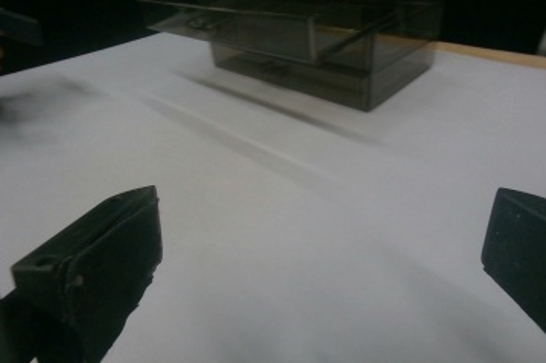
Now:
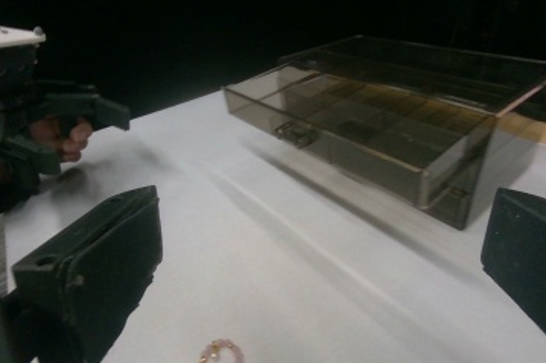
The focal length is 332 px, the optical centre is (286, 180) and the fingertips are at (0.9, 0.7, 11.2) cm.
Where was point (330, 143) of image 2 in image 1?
[235, 23]
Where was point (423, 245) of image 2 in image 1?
[334, 125]
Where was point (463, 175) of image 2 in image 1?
[356, 47]
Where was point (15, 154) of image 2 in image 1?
out of view
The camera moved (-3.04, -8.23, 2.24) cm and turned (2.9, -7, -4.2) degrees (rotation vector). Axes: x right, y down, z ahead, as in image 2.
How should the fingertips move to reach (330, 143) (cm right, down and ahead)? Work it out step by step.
In image 1: (235, 23)
Lens distortion: small
Without the rotation = (235, 23) rotated by (-2.9, 7, 4.2) degrees = (287, 43)
Parallax in y = 43 - 143 = -100 px
Pixels from centre = 43 - 180 = -137 px
Depth = (focal length * move down - pixels from centre * move ahead) / parallax = (332 * (-8.23) - (-137) * 2.24) / (-100) = (-2732.36 - (-306.88)) / (-100) = -2425.48 / (-100) = 24.3 cm
Right of the camera = (x - centre x) * depth / focal length = (330 - 286) * 24.3 / 332 = 3.2 cm
Down from the camera = (y - centre y) * depth / focal length = (143 - 180) * 24.3 / 332 = -2.7 cm
Offset = (right, down, depth) - fingertips = (3.2, -2.7, 24.3) - (0.9, 0.7, 11.2) = (2.3, -3.4, 13.1) cm
Between the fingers? no
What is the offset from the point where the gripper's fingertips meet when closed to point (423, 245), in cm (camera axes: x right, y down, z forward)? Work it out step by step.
In image 1: (334, 125)
Lens distortion: small
Without the rotation = (334, 125) rotated by (-2.9, 7, 4.2) degrees = (379, 146)
Parallax in y = 146 - 245 = -99 px
Pixels from centre = 146 - 180 = -34 px
Depth = (focal length * move down - pixels from centre * move ahead) / parallax = (332 * (-8.23) - (-34) * 2.24) / (-99) = (-2732.36 - (-76.16)) / (-99) = -2656.2 / (-99) = 26.8 cm
Right of the camera = (x - centre x) * depth / focal length = (423 - 286) * 26.8 / 332 = 11.1 cm
Down from the camera = (y - centre y) * depth / focal length = (245 - 180) * 26.8 / 332 = 5.2 cm
Offset = (right, down, depth) - fingertips = (11.1, 5.2, 26.8) - (0.9, 0.7, 11.2) = (10.2, 4.5, 15.6) cm
Between the fingers? no
